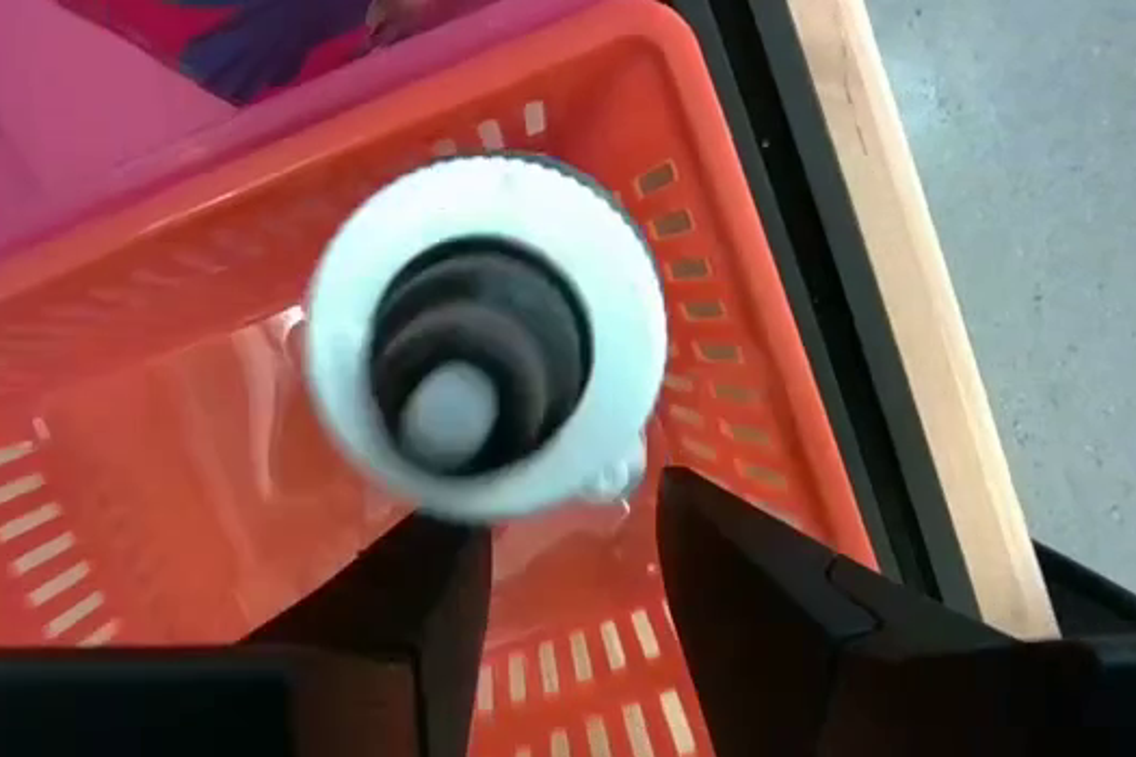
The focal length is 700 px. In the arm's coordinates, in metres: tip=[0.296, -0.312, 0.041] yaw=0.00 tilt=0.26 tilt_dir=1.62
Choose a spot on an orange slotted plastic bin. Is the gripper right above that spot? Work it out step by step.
Orange slotted plastic bin: at (115, 539)
Spot straight below the gripper: (571, 454)
Offset right in the image ≈ -0.099 m
Offset up in the image ≈ -0.019 m
Image right, in the arm's axes = (cos(yaw), sin(yaw)) = (cos(0.00), sin(0.00)) = (1.000, 0.000)
Image up, in the arm's axes = (-sin(yaw), cos(yaw)) = (0.000, 1.000)
Move = offset right × image right + offset up × image up = -0.099 × (1.000, 0.000) + (-0.019) × (0.000, 1.000) = (-0.099, -0.019) m
Target = tip + move = (0.296, -0.312) + (-0.099, -0.019) = (0.197, -0.331) m
Distance to move = √((-0.099)² + (-0.019)²) = 0.101 m
Lined up (within 0.02 m)? 0.101 ≥ 0.02, so no
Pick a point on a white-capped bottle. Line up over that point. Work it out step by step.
White-capped bottle: at (481, 336)
Spot straight below the gripper: (571, 454)
Offset right in the image ≈ -0.012 m
Offset up in the image ≈ 0.028 m
Image right, in the arm's axes = (cos(yaw), sin(yaw)) = (cos(0.00), sin(0.00)) = (1.000, 0.000)
Image up, in the arm's axes = (-sin(yaw), cos(yaw)) = (0.000, 1.000)
Move = offset right × image right + offset up × image up = -0.012 × (1.000, 0.000) + 0.028 × (0.000, 1.000) = (-0.012, 0.028) m
Target = tip + move = (0.296, -0.312) + (-0.012, 0.028) = (0.284, -0.284) m
Distance to move = √((-0.012)² + 0.028²) = 0.030 m
Lined up before moving (within 0.02 m)? 0.030 ≥ 0.02, so no
